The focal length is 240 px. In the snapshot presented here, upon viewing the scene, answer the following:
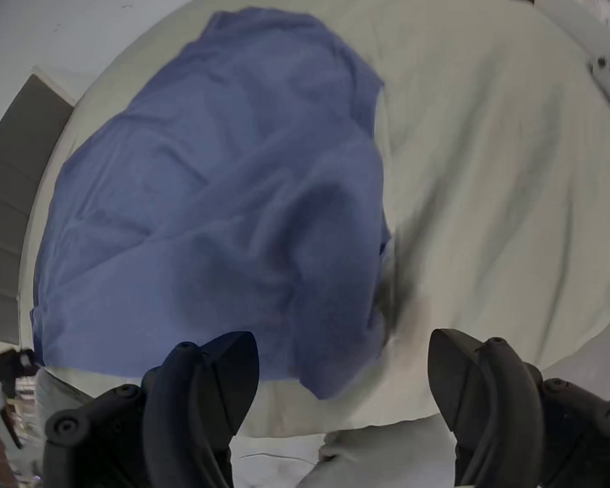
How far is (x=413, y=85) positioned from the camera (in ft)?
0.484

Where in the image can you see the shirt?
(218, 189)

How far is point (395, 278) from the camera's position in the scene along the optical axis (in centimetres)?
12.3

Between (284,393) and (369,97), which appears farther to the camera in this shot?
(369,97)

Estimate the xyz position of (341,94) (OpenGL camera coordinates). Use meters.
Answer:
(0.027, 0.123, -0.174)

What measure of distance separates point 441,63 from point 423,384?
9.44 inches

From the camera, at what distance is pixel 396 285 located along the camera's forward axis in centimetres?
12.2

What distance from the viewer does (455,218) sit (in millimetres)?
119

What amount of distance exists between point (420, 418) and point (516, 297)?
0.088m

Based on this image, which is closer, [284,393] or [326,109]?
[284,393]

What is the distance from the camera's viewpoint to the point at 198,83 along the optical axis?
26.1 centimetres

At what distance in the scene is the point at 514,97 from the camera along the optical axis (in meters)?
0.120

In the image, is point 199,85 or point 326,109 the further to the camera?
point 199,85

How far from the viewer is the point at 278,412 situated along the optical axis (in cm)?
12.6

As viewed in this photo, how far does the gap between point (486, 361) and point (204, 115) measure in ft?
1.019

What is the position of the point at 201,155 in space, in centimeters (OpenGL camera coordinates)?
(-10.5, 8.5, -21.9)

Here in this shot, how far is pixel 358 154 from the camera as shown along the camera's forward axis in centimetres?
15.7

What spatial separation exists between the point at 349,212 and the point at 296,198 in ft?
0.127
